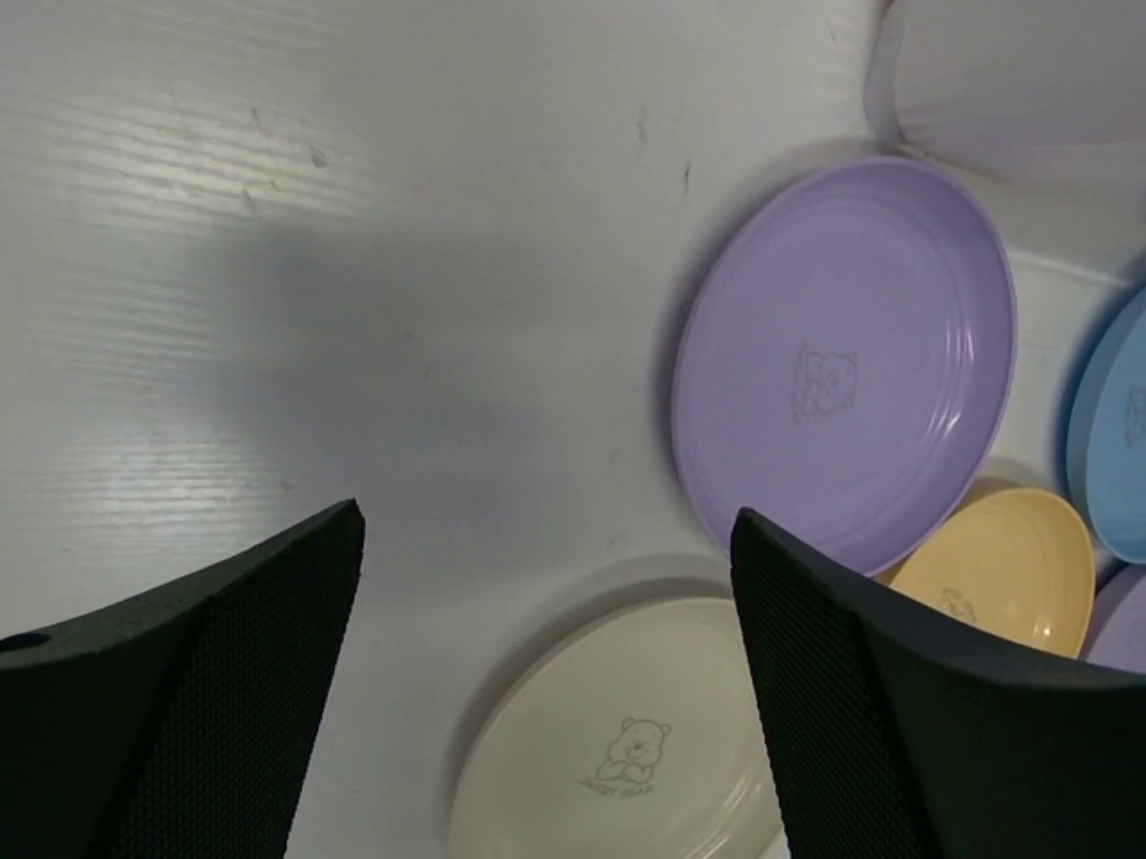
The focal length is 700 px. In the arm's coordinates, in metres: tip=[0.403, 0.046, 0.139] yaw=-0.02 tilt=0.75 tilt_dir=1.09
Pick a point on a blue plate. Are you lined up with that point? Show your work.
Blue plate: pixel (1107, 416)
Going straight down, the gripper lands at: (428, 409)
Offset right in the image: about 0.410 m
Offset up in the image: about -0.030 m
Image right, in the arm's axes = (cos(yaw), sin(yaw)) = (cos(-0.02), sin(-0.02)) = (1.000, -0.020)
Image up, in the arm's axes = (-sin(yaw), cos(yaw)) = (0.020, 1.000)
Move = offset right * image right + offset up * image up = 0.410 * (1.000, -0.020) + (-0.030) * (0.020, 1.000) = (0.409, -0.038) m
New position = tip + move = (0.403, 0.046) + (0.409, -0.038) = (0.812, 0.008) m
Distance to move = sqrt(0.409^2 + (-0.038)^2) = 0.411 m
Lined up (within 0.02 m)? 0.411 >= 0.02, so no
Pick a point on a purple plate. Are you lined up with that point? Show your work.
Purple plate: pixel (846, 362)
Going straight down, the gripper lands at: (428, 409)
Offset right in the image: about 0.198 m
Offset up in the image: about 0.010 m
Image right, in the arm's axes = (cos(yaw), sin(yaw)) = (cos(-0.02), sin(-0.02)) = (1.000, -0.020)
Image up, in the arm's axes = (-sin(yaw), cos(yaw)) = (0.020, 1.000)
Move = offset right * image right + offset up * image up = 0.198 * (1.000, -0.020) + 0.010 * (0.020, 1.000) = (0.198, 0.006) m
New position = tip + move = (0.403, 0.046) + (0.198, 0.006) = (0.601, 0.052) m
Distance to move = sqrt(0.198^2 + 0.006^2) = 0.198 m
Lined up (within 0.02 m)? 0.198 >= 0.02, so no
